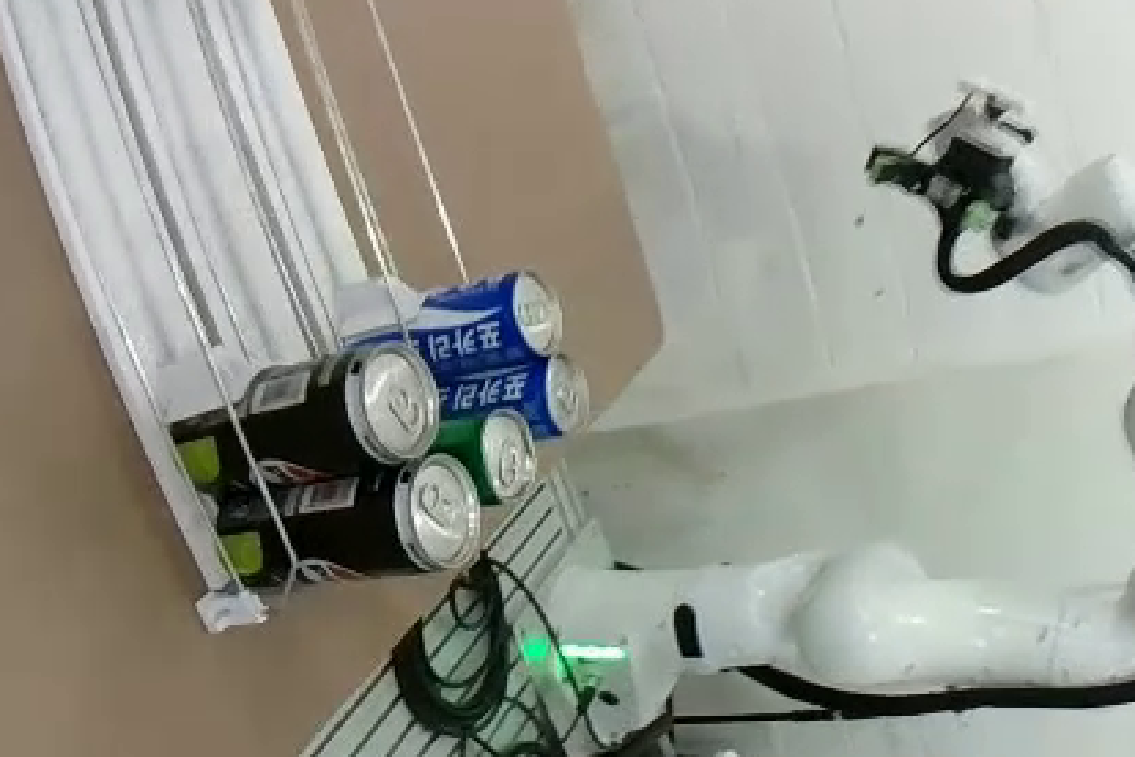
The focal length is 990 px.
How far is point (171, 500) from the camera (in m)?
0.477
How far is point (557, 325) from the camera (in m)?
0.586
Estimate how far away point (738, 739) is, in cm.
258.3
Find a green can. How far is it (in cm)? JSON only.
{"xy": [494, 445], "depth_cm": 51.2}
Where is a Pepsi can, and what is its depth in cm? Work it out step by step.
Pixel: (500, 322)
Opposite edges: (474, 281), (496, 369)
Apparent size = √((496 − 474)² + (369 − 281)²) = 91 px
Physical size ≈ 5.3 cm
Depth = focal length × physical size / apparent size = 990 × 5.3 / 91 = 57.7 cm
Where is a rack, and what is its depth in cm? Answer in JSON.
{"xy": [146, 34], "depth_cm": 46.3}
